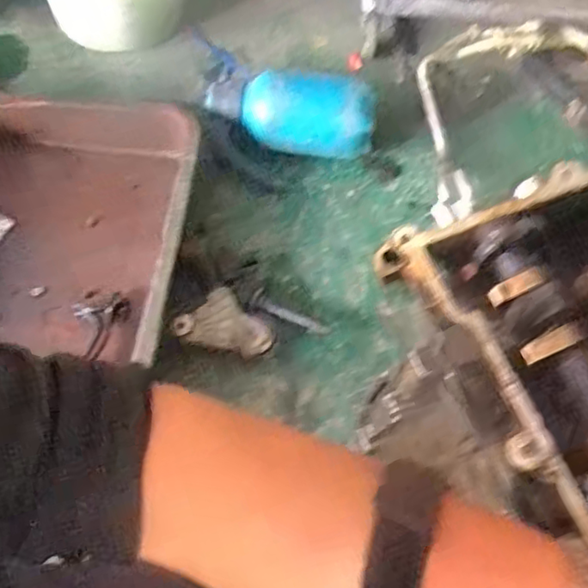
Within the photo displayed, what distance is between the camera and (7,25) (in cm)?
117.8

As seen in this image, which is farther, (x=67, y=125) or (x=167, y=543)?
(x=67, y=125)

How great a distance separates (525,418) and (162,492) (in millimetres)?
181

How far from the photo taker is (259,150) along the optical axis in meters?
1.039

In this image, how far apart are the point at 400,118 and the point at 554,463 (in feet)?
3.251

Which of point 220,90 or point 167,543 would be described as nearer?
point 167,543

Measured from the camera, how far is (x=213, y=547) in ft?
0.796

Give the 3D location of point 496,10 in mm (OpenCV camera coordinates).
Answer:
(375, -525, 1128)

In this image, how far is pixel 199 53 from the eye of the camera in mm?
1169

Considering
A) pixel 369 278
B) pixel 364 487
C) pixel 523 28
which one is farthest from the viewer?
pixel 523 28

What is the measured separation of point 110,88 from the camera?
3.828 ft

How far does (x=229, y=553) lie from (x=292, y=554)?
0.027 meters

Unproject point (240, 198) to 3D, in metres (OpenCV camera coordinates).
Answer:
(-0.093, -0.166, 1.057)

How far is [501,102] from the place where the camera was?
116.1 cm

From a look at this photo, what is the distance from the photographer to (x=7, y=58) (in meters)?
1.139

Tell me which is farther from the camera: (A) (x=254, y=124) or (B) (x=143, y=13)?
(B) (x=143, y=13)

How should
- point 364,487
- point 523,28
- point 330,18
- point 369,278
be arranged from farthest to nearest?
1. point 330,18
2. point 523,28
3. point 369,278
4. point 364,487

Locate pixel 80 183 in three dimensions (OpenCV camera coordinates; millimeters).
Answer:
(-361, -187, 1029)

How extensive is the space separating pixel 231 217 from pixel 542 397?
77.0 centimetres

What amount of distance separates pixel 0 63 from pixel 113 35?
0.221 m

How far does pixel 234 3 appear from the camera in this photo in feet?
4.295

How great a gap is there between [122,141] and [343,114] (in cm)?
37.0

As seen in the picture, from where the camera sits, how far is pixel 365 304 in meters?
0.931
